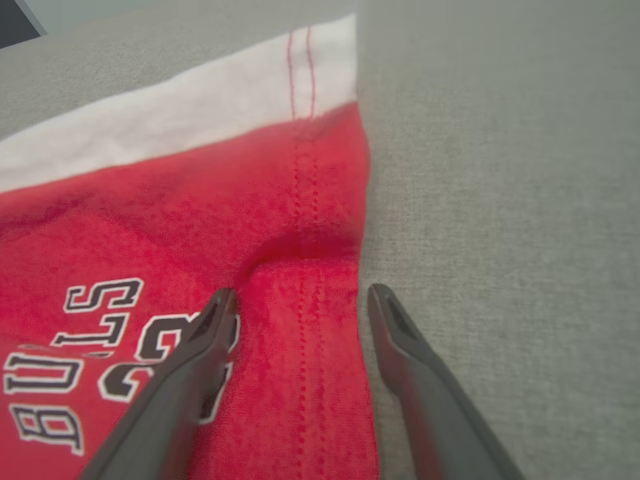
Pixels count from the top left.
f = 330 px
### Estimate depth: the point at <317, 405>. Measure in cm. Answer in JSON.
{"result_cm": 8}

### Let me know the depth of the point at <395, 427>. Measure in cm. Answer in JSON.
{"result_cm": 8}

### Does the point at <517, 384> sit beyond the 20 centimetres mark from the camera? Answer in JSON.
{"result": false}

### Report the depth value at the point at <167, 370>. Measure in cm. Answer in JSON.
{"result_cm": 7}

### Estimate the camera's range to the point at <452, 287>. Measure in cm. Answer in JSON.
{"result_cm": 10}

